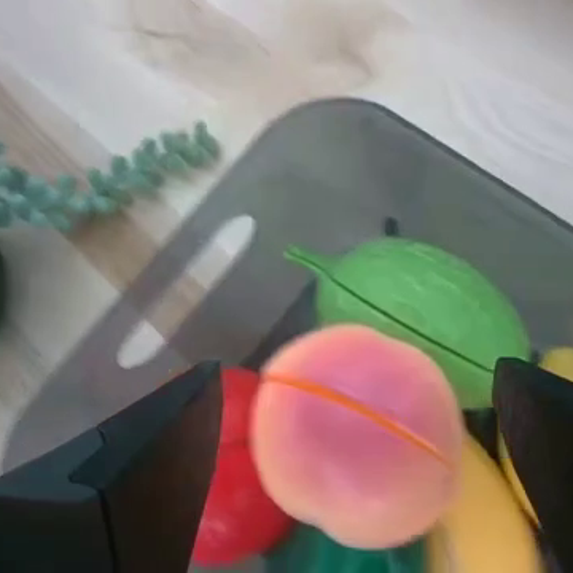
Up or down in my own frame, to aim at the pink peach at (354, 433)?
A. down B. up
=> A
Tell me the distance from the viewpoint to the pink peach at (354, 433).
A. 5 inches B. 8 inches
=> A
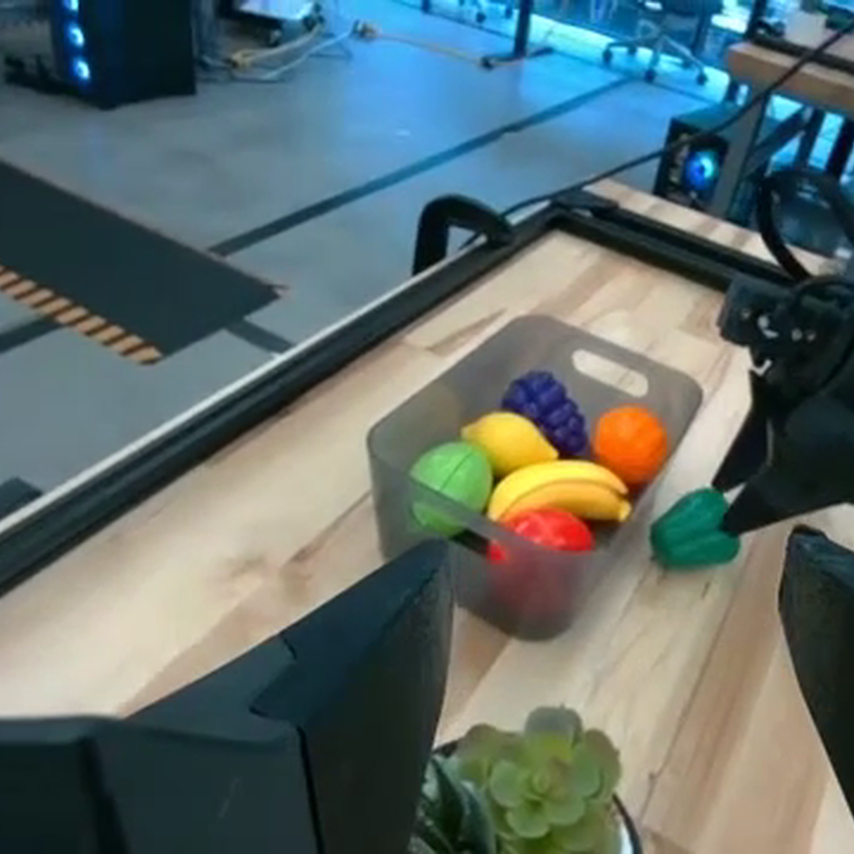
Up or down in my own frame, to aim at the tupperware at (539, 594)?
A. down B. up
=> A
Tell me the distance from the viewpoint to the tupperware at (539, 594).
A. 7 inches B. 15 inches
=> B
